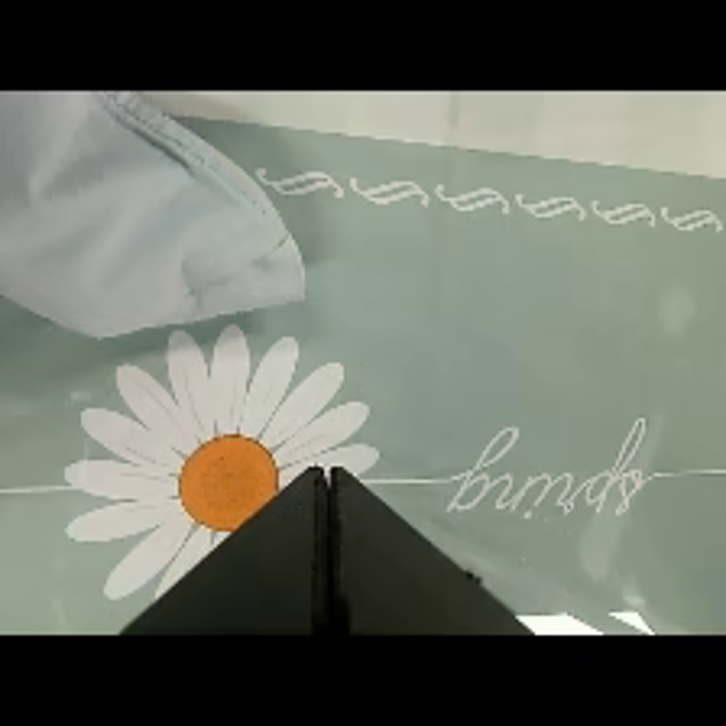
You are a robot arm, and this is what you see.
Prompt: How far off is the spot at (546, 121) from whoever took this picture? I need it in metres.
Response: It's roughly 0.30 metres from the lens.

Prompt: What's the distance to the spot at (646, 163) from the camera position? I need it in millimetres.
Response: 321 millimetres.

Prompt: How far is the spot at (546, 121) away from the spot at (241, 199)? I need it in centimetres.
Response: About 12 centimetres.

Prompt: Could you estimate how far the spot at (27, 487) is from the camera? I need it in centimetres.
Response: Somewhere near 27 centimetres.

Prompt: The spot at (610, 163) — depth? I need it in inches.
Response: That's 12 inches.

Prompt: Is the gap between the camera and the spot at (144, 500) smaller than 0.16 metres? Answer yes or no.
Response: No.

